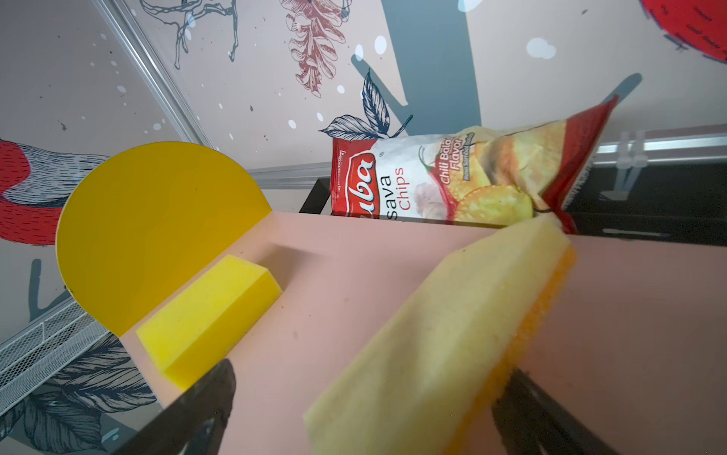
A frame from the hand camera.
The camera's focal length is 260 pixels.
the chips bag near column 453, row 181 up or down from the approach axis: up
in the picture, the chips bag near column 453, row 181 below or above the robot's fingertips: above
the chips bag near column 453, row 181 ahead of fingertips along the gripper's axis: 14 cm
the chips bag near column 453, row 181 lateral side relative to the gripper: right
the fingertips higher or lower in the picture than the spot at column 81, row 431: higher
